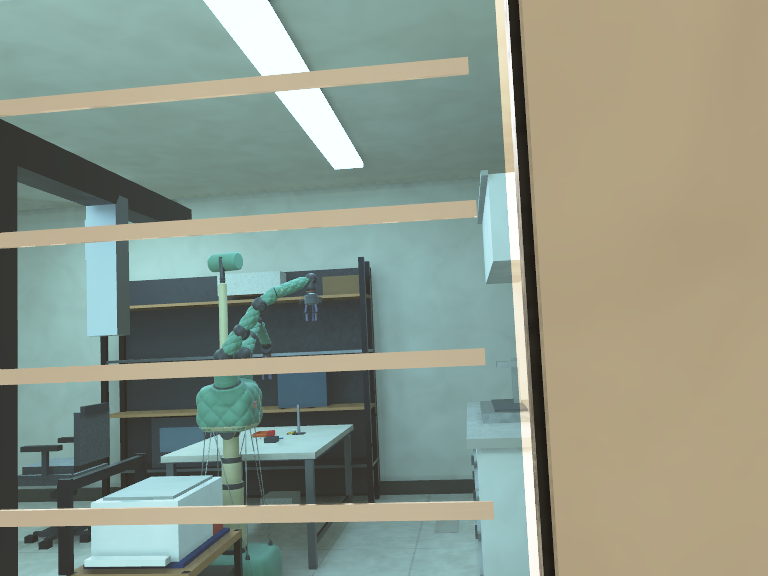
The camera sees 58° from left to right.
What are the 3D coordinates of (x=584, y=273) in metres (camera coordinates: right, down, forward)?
(0.174, -0.013, 0.597)

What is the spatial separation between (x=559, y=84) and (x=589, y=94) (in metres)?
0.03

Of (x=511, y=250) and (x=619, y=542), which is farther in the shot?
(x=511, y=250)

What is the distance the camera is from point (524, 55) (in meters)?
0.63

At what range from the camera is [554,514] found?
589mm

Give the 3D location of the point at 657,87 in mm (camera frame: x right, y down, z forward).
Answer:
(239, -175, 601)

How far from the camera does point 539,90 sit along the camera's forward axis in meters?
0.61

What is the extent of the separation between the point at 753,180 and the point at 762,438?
0.22 m

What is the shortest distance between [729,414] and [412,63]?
43.2 centimetres

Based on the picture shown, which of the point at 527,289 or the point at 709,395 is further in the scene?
the point at 527,289

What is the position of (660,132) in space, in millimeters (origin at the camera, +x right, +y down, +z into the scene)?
(240, -135, 598)

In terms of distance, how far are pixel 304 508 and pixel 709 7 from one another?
1.920ft

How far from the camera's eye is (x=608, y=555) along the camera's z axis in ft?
1.89

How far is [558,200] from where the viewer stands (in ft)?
1.98

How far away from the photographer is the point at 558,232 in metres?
0.60

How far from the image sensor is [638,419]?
0.58 meters

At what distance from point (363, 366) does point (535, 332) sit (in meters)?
0.17

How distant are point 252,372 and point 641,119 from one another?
1.410 feet

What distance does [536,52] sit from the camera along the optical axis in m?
0.62

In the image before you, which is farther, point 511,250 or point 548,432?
point 511,250

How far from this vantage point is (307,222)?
0.68m
